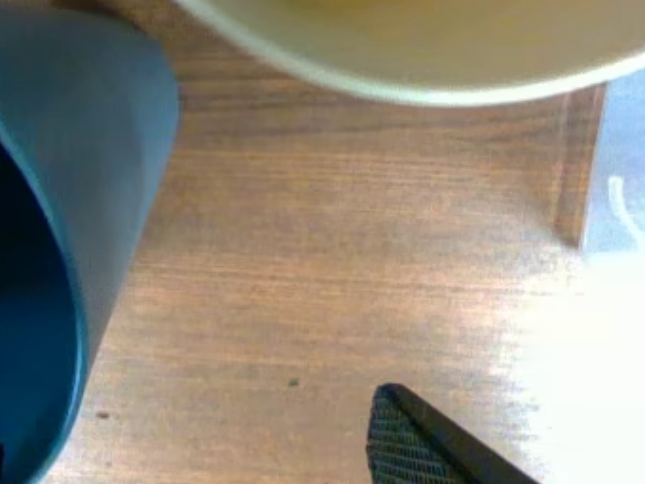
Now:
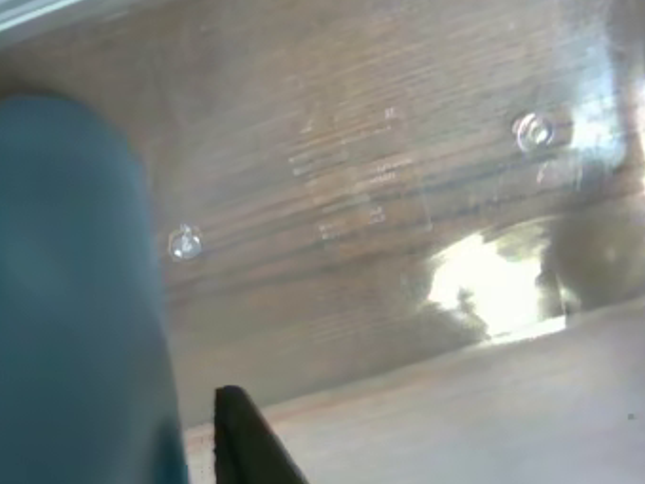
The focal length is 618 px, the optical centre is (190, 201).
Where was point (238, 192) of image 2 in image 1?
out of view
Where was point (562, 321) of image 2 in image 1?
out of view
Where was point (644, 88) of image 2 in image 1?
out of view
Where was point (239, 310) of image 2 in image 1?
out of view
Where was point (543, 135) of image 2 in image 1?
out of view
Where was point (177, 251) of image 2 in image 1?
out of view
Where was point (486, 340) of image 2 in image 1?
out of view
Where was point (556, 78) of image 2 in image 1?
out of view
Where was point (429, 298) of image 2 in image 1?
out of view
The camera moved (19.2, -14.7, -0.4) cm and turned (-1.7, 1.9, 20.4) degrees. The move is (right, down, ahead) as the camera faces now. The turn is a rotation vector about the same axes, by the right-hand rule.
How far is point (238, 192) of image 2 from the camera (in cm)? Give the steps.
Same point in image 1: out of view, so can't triangulate
Depth by eye ≈ 20.6 cm
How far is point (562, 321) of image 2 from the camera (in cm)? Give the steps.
Same point in image 1: out of view, so can't triangulate
Depth by eye ≈ 22.7 cm
